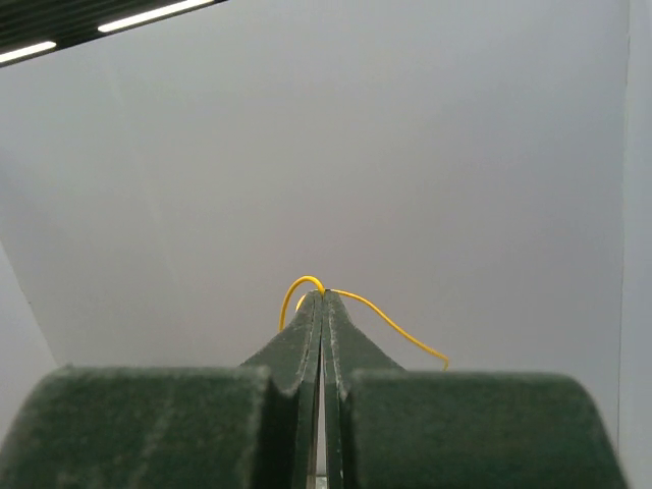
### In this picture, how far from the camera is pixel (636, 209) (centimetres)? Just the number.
58.9

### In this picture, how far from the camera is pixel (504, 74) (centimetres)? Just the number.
58.8

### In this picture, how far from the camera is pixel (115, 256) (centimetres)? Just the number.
81.6

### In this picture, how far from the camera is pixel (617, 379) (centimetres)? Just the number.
72.7

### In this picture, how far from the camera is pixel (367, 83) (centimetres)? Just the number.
62.5

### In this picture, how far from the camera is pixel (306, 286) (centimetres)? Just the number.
77.0

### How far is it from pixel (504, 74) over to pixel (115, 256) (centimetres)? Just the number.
78.3

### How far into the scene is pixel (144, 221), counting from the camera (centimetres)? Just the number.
77.8

